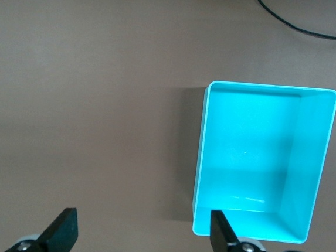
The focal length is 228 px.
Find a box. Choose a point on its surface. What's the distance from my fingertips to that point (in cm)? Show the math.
Where the fingertips would meet: at (146, 214), depth ≈ 16.4 cm
Box: at (311, 160), depth ≈ 48.0 cm
Forward = object depth − fingertip depth = 48.0 − 16.4 = 31.6 cm
Right of the fingertips ≈ 33.2 cm
Down from the fingertips ≈ 0.1 cm
Total distance = √(forward² + right² + down²) = √(31.6² + 33.2² + 0.1²) = 45.8 cm
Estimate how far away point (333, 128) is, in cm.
52.7
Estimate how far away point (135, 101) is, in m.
0.530
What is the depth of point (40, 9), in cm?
50.0
